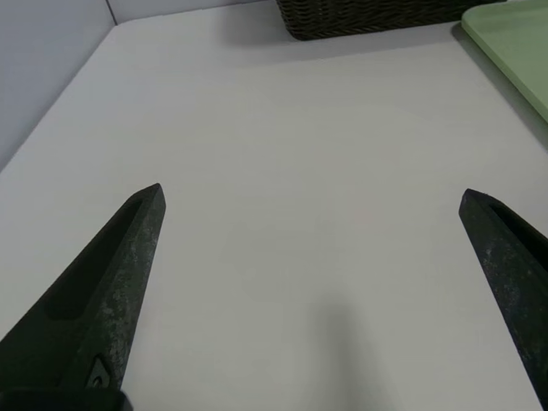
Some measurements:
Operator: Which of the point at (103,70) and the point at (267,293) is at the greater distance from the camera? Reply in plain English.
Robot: The point at (103,70) is further.
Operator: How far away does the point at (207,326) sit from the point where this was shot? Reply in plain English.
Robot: It's 0.201 m away.
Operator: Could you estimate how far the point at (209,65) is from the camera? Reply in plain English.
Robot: 0.433 m or so.
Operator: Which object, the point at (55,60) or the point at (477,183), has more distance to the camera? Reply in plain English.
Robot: My answer is the point at (55,60).
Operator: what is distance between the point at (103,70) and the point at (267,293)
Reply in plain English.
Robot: Looks like 0.383 m.
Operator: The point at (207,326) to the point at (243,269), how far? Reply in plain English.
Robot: About 0.038 m, straight-line.
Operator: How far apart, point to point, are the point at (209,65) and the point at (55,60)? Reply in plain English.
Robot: The distance is about 0.176 m.
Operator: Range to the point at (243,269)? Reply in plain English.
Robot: Close to 0.224 m.
